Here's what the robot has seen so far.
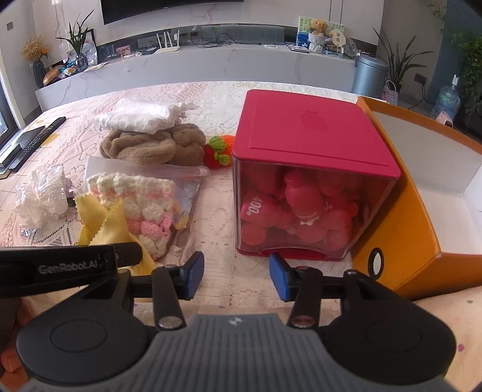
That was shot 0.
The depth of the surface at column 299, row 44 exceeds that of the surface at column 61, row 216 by 121.2 centimetres.
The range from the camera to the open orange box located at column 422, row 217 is 10.5 centimetres.
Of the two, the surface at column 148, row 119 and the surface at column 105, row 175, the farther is the surface at column 148, row 119.
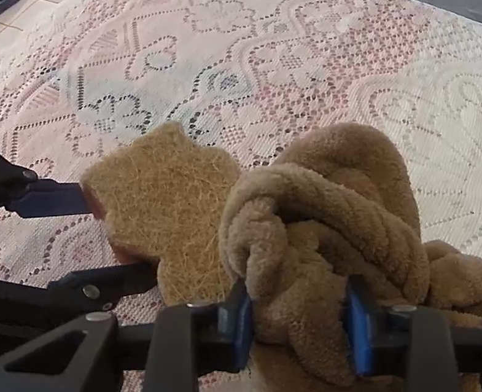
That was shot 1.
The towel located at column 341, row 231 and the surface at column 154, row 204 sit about 10.6 centimetres from each other.
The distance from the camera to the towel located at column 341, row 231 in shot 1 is 13.6 centimetres.
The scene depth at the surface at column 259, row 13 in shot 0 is 130.0 centimetres.
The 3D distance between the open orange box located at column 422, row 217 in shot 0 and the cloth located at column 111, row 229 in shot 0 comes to 21.6 centimetres.
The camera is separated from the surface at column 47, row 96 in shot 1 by 32.5 centimetres.
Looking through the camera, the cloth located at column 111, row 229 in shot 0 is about 15.4 centimetres away.
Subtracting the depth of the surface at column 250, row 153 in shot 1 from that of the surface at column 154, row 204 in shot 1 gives -6.5 centimetres.
